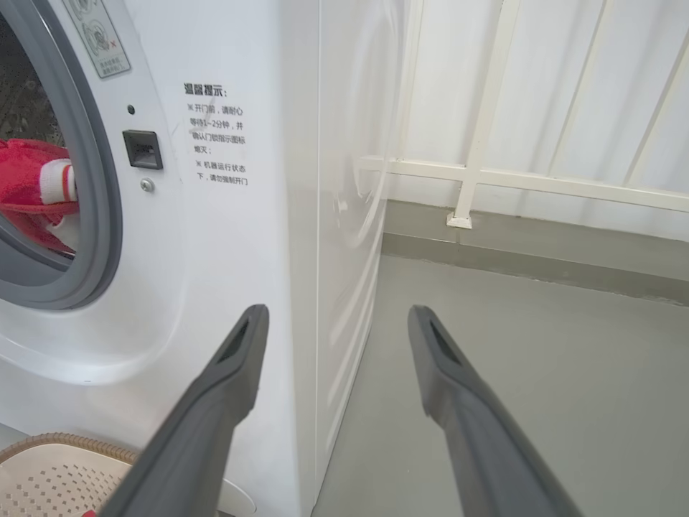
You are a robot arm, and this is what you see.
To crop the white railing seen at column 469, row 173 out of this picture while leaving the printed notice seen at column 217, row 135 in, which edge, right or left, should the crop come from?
Right
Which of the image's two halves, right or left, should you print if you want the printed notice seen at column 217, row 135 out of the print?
Right
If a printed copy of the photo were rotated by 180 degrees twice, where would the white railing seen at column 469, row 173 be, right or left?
Right
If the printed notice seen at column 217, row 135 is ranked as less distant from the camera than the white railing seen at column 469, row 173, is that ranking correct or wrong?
Correct
